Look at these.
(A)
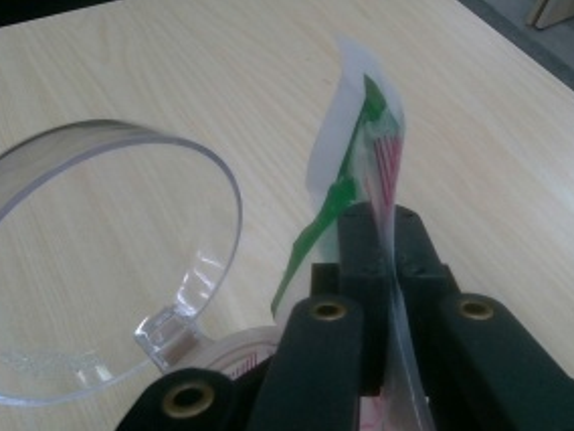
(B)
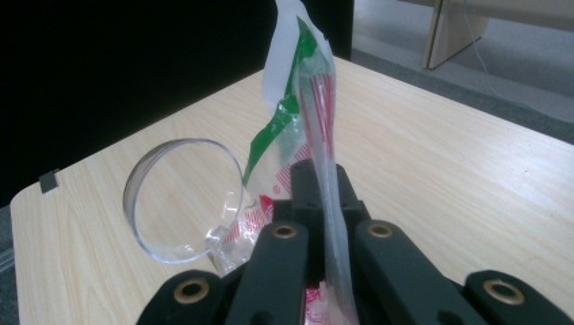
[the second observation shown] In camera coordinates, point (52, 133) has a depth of 89 centimeters.
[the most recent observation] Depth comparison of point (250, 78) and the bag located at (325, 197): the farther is point (250, 78).
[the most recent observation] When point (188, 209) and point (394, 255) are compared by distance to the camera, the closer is point (394, 255).
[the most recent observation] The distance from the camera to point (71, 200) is 41 centimeters.
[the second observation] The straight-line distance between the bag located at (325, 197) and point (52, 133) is 108 centimeters.
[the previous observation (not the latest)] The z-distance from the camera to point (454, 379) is 6 centimeters.
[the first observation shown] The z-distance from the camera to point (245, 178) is 32 centimeters.
